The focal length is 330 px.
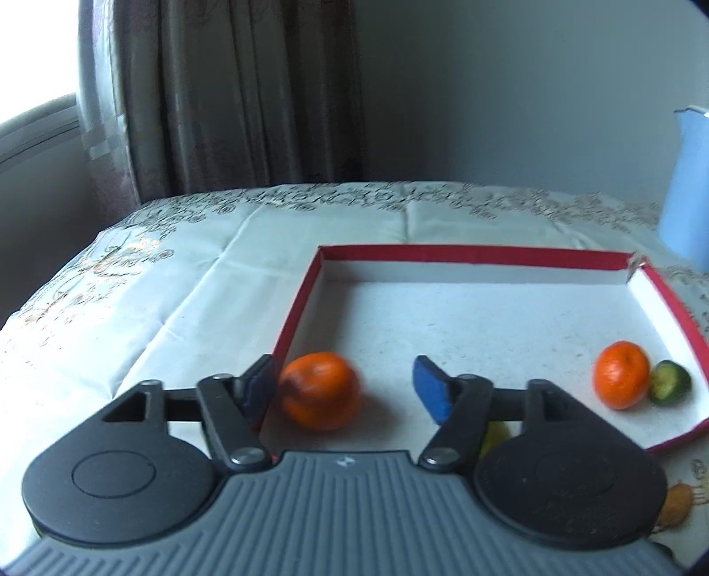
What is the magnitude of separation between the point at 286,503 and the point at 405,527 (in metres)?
0.021

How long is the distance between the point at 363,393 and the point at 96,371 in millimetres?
213

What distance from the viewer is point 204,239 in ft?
1.256

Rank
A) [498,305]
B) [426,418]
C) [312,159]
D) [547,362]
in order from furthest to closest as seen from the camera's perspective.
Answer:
[312,159] → [498,305] → [547,362] → [426,418]

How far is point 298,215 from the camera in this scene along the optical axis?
409 mm

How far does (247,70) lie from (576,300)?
80.6 centimetres

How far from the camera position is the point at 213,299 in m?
0.279

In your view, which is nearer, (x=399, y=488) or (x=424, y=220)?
(x=399, y=488)

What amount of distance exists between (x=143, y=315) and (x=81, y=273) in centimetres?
20.0

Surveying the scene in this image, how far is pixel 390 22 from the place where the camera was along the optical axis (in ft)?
2.854

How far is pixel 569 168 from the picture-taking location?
2.730 ft

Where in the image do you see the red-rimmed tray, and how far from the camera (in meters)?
[465,256], 0.264 meters

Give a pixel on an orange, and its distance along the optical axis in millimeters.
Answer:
(320, 391), 156 millimeters

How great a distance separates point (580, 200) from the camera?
0.452 m

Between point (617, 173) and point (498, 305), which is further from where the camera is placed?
point (617, 173)

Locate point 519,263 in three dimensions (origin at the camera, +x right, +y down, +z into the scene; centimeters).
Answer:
(15.0, -1.5, 25.8)

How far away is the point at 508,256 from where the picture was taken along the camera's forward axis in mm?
259

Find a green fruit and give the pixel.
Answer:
[670,382]

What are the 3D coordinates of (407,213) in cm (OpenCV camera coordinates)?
(7.7, -8.5, 40.3)

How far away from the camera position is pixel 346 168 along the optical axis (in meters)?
1.218
